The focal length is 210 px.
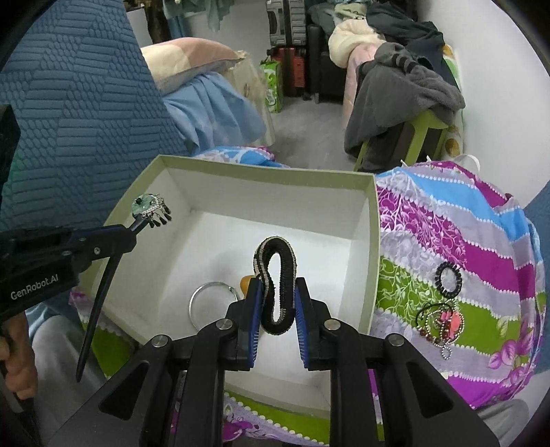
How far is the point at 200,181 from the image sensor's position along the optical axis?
9.07 inches

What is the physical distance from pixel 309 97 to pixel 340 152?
710 mm

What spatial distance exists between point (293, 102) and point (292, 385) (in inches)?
63.72

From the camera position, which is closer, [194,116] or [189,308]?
[189,308]

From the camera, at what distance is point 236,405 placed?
0.16 meters

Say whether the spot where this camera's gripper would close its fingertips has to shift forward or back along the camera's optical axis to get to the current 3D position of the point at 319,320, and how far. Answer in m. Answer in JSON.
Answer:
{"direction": "back", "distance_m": 0.046}

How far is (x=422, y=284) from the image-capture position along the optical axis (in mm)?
208

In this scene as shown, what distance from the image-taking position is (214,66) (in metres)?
0.37

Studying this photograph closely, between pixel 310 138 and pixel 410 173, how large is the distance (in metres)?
0.89

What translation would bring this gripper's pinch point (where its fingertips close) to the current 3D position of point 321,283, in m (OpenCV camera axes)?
(0.052, 0.024, 0.095)

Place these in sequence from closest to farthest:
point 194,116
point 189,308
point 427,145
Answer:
point 189,308
point 194,116
point 427,145

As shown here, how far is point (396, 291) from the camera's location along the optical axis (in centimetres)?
19.9

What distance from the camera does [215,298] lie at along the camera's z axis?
0.746ft

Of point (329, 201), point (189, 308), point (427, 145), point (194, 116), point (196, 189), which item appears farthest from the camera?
point (427, 145)

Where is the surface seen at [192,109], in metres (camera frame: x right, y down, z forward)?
(-0.159, -0.235, 0.344)

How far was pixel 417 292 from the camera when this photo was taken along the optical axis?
20.4 centimetres

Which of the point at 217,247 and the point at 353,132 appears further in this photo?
the point at 353,132

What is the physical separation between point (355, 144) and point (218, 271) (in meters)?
0.81

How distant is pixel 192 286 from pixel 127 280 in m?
0.08

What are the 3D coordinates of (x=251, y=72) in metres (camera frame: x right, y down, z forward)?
(-0.076, -0.540, 0.578)

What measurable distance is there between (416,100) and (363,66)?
339 mm

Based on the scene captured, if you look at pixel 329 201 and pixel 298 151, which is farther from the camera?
pixel 298 151

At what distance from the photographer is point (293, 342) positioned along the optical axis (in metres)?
0.19

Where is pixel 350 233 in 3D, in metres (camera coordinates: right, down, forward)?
(0.089, 0.005, 0.235)

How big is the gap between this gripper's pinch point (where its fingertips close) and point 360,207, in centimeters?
11.7

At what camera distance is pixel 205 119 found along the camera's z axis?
380 mm

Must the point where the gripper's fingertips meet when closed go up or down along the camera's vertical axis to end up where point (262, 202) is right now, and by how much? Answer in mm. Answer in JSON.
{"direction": "up", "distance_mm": 66}
